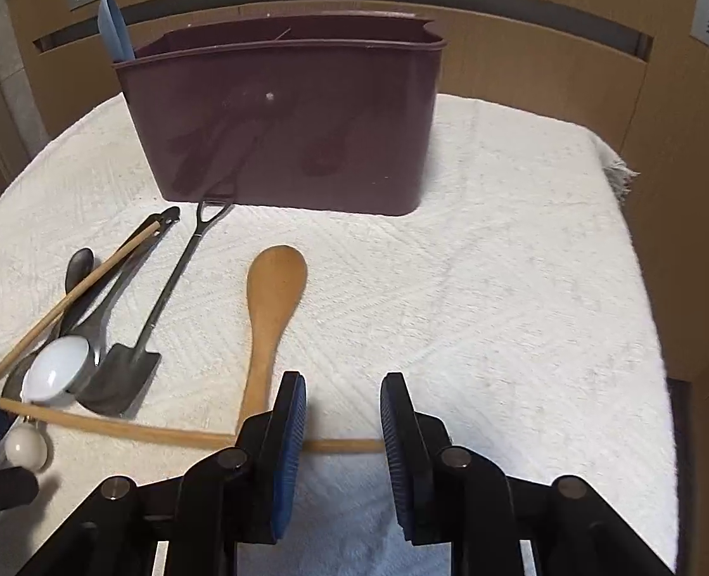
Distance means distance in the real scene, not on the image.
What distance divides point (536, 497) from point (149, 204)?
0.889 feet

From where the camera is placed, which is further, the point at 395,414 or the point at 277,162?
the point at 277,162

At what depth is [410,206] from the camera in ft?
0.744

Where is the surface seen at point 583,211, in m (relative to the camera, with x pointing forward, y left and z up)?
(0.234, -0.159, 0.052)

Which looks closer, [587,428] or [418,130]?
[587,428]

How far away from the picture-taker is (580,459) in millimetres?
131

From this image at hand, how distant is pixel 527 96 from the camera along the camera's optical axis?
33.6 centimetres

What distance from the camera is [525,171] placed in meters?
0.264

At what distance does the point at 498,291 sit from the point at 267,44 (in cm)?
16.6

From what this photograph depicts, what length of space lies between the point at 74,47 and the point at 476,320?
2.183 ft

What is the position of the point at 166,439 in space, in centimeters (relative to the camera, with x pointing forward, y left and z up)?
(13.9, 7.7, -6.3)

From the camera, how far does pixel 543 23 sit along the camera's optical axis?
28.0 cm

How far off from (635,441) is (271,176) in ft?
0.775

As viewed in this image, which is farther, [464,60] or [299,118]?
[464,60]

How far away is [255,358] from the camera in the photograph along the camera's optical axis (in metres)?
0.164

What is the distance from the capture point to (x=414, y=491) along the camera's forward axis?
2.93 inches

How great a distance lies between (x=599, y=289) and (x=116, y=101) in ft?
1.726

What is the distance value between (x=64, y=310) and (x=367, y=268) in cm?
17.4

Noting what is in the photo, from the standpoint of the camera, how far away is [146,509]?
65 millimetres

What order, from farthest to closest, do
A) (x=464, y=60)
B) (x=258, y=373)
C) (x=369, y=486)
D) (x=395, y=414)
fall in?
(x=464, y=60)
(x=258, y=373)
(x=369, y=486)
(x=395, y=414)

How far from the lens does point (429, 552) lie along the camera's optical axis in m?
0.112

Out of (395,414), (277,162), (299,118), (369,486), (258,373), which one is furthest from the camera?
(277,162)

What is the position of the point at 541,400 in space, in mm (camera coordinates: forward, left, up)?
(150, -81, -48)
